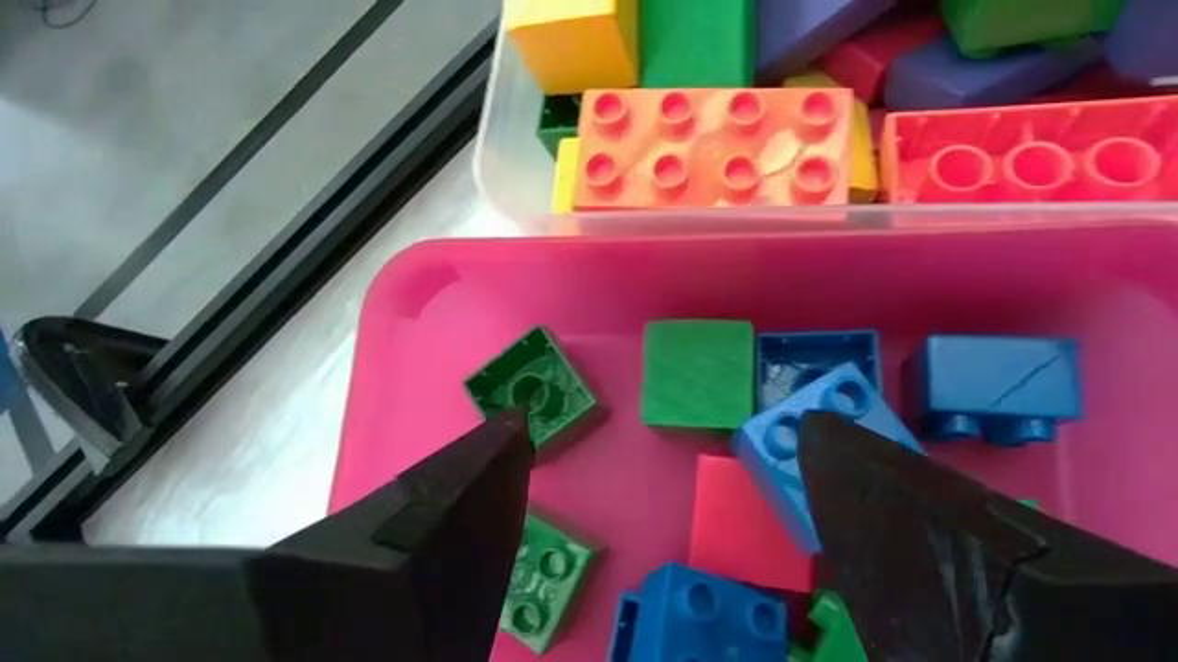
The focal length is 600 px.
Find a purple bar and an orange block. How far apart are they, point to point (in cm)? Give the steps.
Purple bar: at (939, 79), depth: about 15.0 cm
Orange block: at (685, 148), depth: about 14.2 cm
Gap across the image: about 6.9 cm
Depth gap = 15.0 - 14.2 = 0.8 cm
Distance = sqrt(gap across the image^2 + depth gap^2) = sqrt(6.9^2 + 0.8^2) = 6.9 cm
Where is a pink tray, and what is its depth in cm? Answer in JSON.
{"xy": [1081, 282], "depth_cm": 12.9}
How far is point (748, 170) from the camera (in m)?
0.14
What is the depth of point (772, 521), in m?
0.15
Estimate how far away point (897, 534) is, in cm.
7.5
